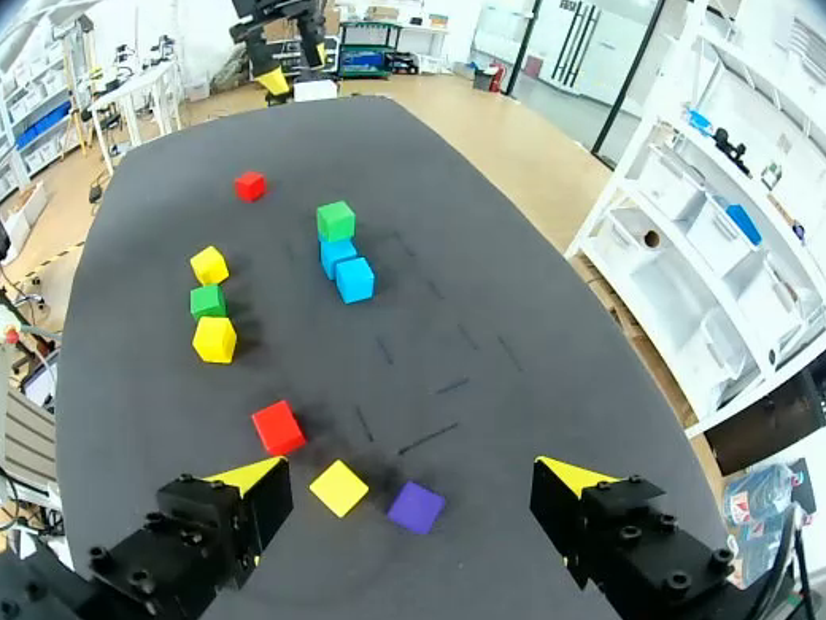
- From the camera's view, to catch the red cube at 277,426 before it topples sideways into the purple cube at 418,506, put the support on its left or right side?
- right
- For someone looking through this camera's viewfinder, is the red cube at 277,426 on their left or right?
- left
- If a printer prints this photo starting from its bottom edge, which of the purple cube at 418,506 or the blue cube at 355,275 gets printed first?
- the purple cube
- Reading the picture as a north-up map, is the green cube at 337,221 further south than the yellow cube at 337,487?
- no
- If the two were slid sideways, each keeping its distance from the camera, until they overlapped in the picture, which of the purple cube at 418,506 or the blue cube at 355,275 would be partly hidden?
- the blue cube
